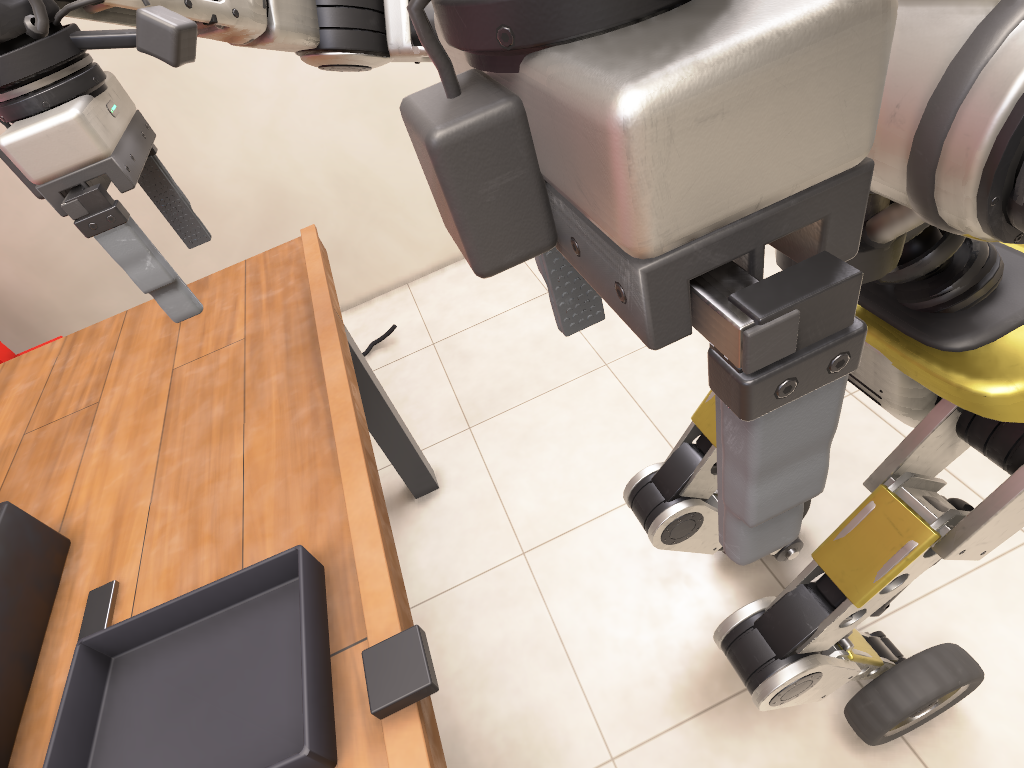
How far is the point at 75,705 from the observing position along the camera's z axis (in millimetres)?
482

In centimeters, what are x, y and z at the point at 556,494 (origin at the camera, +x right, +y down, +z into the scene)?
(11.2, 27.9, 142.4)

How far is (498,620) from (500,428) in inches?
21.69

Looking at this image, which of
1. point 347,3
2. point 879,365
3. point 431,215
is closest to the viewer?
point 347,3

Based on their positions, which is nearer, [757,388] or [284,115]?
[757,388]

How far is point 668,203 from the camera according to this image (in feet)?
0.287

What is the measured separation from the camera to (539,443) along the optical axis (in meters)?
1.551

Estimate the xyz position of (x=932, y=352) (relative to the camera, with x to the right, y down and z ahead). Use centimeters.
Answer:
(37.4, -2.8, 50.2)

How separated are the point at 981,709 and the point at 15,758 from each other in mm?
1297

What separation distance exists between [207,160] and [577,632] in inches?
69.82

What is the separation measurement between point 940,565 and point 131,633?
1.311 metres

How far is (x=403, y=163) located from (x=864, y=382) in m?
1.792

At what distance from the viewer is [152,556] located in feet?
2.043

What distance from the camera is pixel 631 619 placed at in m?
1.167

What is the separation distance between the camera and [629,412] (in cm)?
154.4

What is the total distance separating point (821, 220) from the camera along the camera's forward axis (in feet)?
0.338

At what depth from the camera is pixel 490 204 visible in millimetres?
121

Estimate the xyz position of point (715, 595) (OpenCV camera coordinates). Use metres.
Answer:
(0.417, 0.433, 1.156)

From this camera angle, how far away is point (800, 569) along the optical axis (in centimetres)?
114.8

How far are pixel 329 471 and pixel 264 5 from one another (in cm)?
44.3

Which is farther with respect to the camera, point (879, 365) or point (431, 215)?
point (431, 215)

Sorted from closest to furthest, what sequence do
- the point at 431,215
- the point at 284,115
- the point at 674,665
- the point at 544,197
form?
1. the point at 544,197
2. the point at 674,665
3. the point at 284,115
4. the point at 431,215
